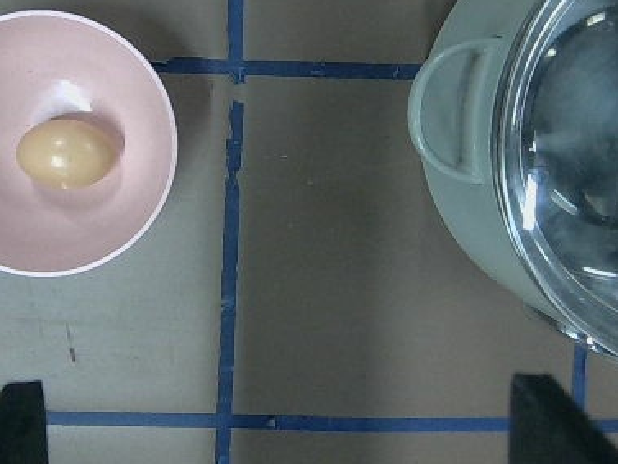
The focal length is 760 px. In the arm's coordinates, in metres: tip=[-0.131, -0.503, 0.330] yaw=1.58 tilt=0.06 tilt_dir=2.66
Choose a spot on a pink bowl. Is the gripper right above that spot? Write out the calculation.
Pink bowl: pixel (23, 69)
Spot straight below the gripper: (220, 184)
Gap right in the image ≈ -0.121 m
Gap up in the image ≈ 0.076 m
Image right, in the arm's axes = (cos(yaw), sin(yaw)) = (cos(1.58), sin(1.58)) = (-0.009, 1.000)
Image up, in the arm's axes = (-sin(yaw), cos(yaw)) = (-1.000, -0.009)
Move = gap right × image right + gap up × image up = -0.121 × (-0.009, 1.000) + 0.076 × (-1.000, -0.009) = (-0.075, -0.122) m
Goal = tip + move = (-0.131, -0.503) + (-0.075, -0.122) = (-0.206, -0.625) m
Length of the move = √((-0.075)² + (-0.122)²) = 0.143 m
Lined up (within 0.02 m)? 0.143 ≥ 0.02, so no
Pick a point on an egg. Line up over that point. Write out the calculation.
Egg: pixel (68, 154)
Spot straight below the gripper: (220, 184)
Gap right in the image ≈ -0.092 m
Gap up in the image ≈ 0.026 m
Image right, in the arm's axes = (cos(yaw), sin(yaw)) = (cos(1.58), sin(1.58)) = (-0.009, 1.000)
Image up, in the arm's axes = (-sin(yaw), cos(yaw)) = (-1.000, -0.009)
Move = gap right × image right + gap up × image up = -0.092 × (-0.009, 1.000) + 0.026 × (-1.000, -0.009) = (-0.025, -0.092) m
Goal = tip + move = (-0.131, -0.503) + (-0.025, -0.092) = (-0.156, -0.595) m
Length of the move = √((-0.025)² + (-0.092)²) = 0.095 m
Already lined up (within 0.02 m)? 0.095 ≥ 0.02, so no
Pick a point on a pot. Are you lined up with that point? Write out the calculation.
Pot: pixel (571, 110)
Spot straight below the gripper: (220, 184)
Gap right in the image ≈ 0.206 m
Gap up in the image ≈ 0.046 m
Image right, in the arm's axes = (cos(yaw), sin(yaw)) = (cos(1.58), sin(1.58)) = (-0.009, 1.000)
Image up, in the arm's axes = (-sin(yaw), cos(yaw)) = (-1.000, -0.009)
Move = gap right × image right + gap up × image up = 0.206 × (-0.009, 1.000) + 0.046 × (-1.000, -0.009) = (-0.048, 0.206) m
Goal = tip + move = (-0.131, -0.503) + (-0.048, 0.206) = (-0.179, -0.297) m
Length of the move = √((-0.048)² + 0.206²) = 0.212 m
Lined up (within 0.02 m)? 0.212 ≥ 0.02, so no
